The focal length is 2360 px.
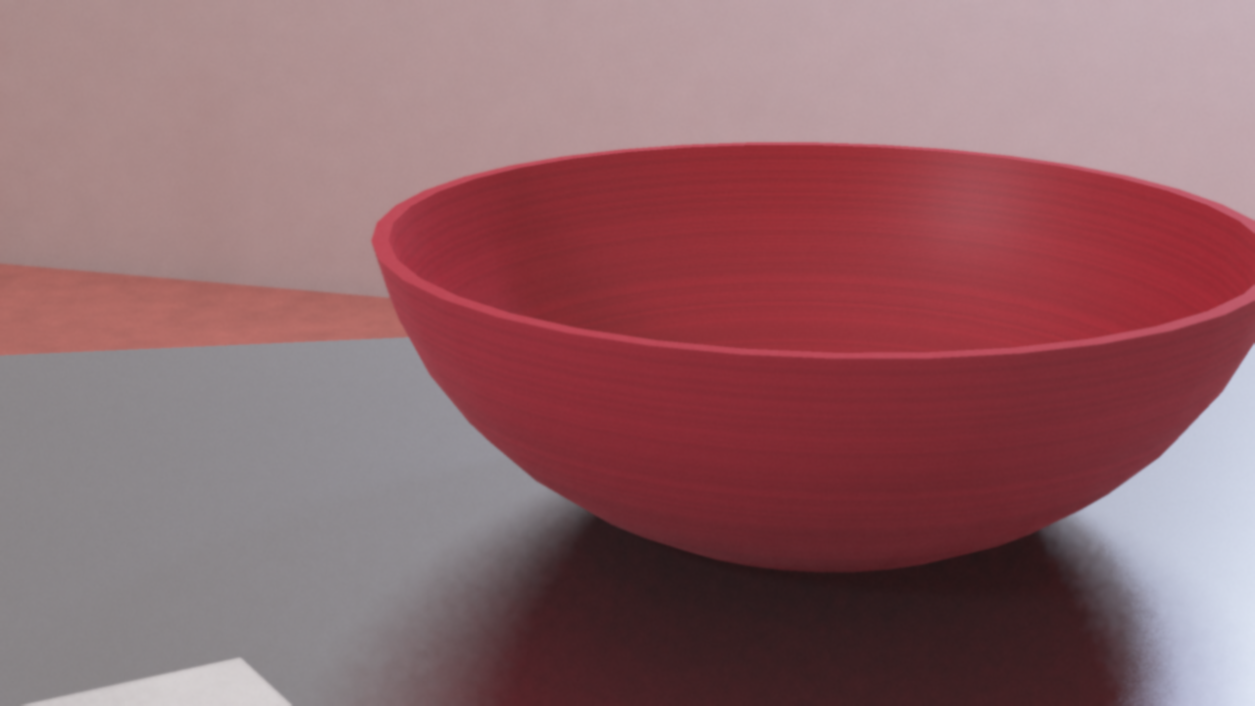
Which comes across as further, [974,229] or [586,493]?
[974,229]

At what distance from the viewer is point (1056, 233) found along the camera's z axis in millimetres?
476

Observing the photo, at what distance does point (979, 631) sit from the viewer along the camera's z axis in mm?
379

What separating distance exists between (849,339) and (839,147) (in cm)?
4.2

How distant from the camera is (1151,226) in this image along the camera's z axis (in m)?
0.46

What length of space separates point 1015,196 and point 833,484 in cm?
14.1

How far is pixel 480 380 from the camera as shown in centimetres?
38.0

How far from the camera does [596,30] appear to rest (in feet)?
10.97

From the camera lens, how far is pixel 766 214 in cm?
49.6

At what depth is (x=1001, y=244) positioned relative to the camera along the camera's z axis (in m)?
0.48

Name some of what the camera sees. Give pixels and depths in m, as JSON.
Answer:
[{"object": "bowl", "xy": [828, 285], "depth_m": 0.492}]

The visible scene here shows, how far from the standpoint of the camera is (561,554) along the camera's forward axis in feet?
1.35

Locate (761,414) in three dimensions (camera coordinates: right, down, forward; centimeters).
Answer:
(2.0, 0.9, 35.3)

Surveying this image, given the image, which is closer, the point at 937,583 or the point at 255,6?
the point at 937,583

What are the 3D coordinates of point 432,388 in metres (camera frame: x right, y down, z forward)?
(-0.042, 0.008, 0.503)

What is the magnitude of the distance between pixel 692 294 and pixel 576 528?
82 mm

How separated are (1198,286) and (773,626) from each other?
11.6 centimetres

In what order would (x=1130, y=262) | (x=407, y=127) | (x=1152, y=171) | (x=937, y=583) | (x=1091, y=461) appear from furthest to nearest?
(x=407, y=127) > (x=1152, y=171) > (x=1130, y=262) > (x=937, y=583) > (x=1091, y=461)
